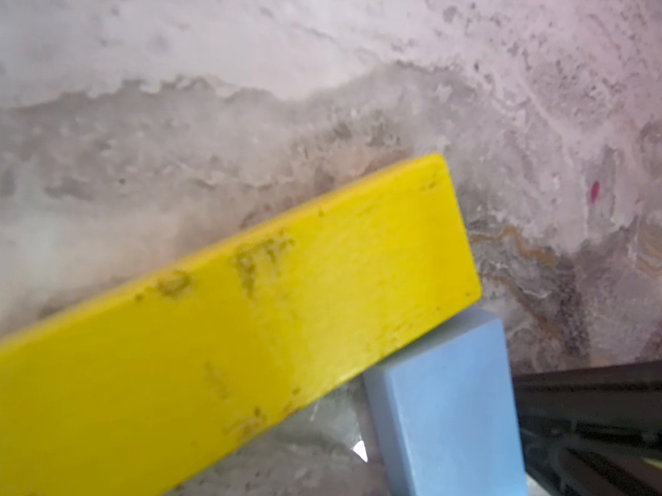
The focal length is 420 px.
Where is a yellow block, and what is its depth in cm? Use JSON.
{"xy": [35, 439], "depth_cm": 5.5}
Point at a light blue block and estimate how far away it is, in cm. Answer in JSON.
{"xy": [437, 390], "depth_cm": 8.2}
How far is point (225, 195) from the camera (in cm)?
7.4
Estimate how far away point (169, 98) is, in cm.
6.9
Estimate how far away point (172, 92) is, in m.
0.069
